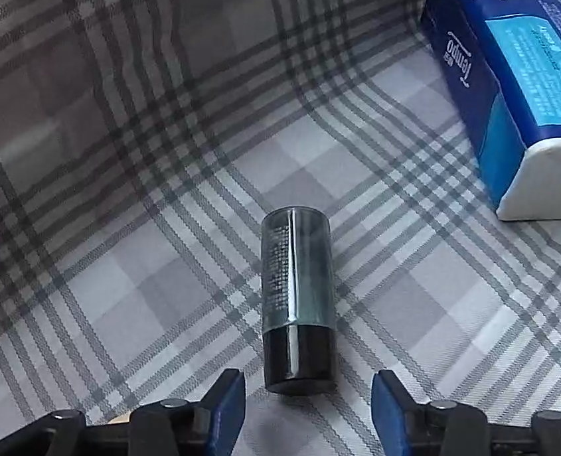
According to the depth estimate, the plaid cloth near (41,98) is 6.8 inches from the camera.
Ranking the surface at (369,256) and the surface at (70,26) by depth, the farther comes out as the surface at (369,256).
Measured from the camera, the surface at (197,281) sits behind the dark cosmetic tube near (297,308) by 1.3 inches.
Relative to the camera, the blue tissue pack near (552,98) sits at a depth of 7.0 inches.
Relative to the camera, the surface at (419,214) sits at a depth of 8.6 inches.
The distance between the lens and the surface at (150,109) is 8.3 inches.
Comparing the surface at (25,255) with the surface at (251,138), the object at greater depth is the surface at (251,138).
